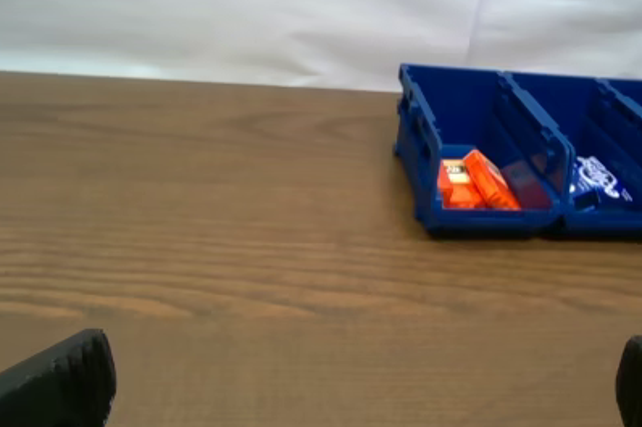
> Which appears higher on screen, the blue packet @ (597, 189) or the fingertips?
The blue packet @ (597, 189).
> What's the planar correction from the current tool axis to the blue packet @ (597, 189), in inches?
Right by 6.7 in / down by 4.7 in.
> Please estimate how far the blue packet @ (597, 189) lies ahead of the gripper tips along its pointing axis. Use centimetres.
30.1 cm.
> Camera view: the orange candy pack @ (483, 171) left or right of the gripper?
Right.
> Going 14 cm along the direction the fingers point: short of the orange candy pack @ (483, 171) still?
Yes.
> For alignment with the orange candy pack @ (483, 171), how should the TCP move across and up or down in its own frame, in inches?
Right by 3.3 in / down by 4.6 in.
